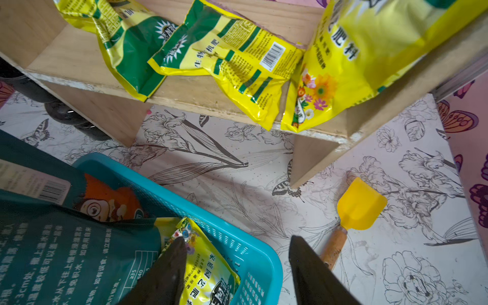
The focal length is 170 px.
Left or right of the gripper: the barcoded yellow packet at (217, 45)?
Hmm, left.
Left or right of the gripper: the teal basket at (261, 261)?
Hmm, right.
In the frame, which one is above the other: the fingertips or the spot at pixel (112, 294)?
In the frame, the fingertips are above the spot at pixel (112, 294).
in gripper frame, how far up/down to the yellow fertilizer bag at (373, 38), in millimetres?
Move the gripper 98 mm up.
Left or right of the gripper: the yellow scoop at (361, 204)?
Hmm, right.
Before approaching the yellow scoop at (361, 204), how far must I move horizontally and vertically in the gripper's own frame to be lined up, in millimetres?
The gripper should go 242 mm right and 157 mm down.
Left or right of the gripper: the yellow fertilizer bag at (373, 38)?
Hmm, right.
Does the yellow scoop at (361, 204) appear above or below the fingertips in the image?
The yellow scoop at (361, 204) appears above the fingertips in the image.
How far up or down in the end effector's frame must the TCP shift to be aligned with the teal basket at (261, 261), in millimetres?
The TCP, moving up or down in gripper coordinates to center on the teal basket at (261, 261), needs to go 152 mm down.
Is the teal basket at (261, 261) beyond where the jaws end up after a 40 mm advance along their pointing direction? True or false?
True
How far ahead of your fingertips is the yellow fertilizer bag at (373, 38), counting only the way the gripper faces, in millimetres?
Still 61 mm.
